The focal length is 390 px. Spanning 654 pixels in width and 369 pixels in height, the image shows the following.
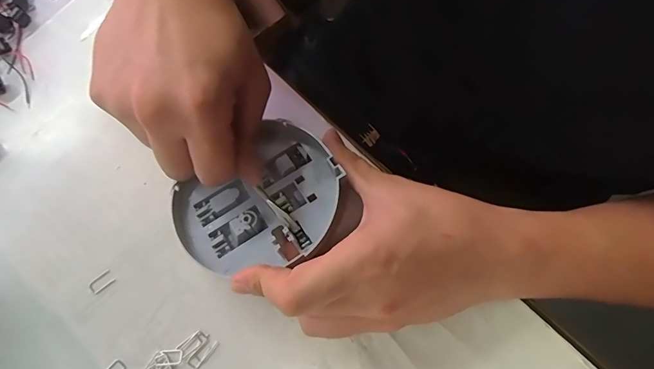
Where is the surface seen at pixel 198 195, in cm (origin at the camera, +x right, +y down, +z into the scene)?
(-8.4, 0.7, 25.8)

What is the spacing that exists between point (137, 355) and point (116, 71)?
6.83 inches

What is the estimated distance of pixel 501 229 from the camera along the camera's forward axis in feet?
0.707

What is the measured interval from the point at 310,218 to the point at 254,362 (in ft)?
0.320

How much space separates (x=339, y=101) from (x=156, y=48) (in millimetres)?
258

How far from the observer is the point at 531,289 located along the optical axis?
9.07 inches

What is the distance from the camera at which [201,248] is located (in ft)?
0.795

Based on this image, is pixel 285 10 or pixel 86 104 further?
pixel 285 10

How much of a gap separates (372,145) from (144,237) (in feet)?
0.802

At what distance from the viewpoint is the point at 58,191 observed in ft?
0.909

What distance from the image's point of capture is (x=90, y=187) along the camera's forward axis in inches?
10.97

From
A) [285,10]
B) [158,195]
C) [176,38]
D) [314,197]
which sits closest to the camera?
[176,38]

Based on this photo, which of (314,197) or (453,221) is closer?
(453,221)

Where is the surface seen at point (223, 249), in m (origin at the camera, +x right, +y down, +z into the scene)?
(-0.063, 0.040, 0.241)

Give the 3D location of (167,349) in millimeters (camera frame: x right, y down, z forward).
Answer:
(-101, 104, 251)

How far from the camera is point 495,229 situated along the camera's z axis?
0.707ft

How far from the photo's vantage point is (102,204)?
0.276 metres

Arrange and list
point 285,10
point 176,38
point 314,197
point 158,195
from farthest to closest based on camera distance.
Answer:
1. point 285,10
2. point 158,195
3. point 314,197
4. point 176,38

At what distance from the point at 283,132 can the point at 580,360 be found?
23.5 centimetres

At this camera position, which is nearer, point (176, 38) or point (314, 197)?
point (176, 38)

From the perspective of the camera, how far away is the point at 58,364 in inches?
9.83

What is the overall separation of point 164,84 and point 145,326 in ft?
0.523

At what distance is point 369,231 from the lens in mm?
203
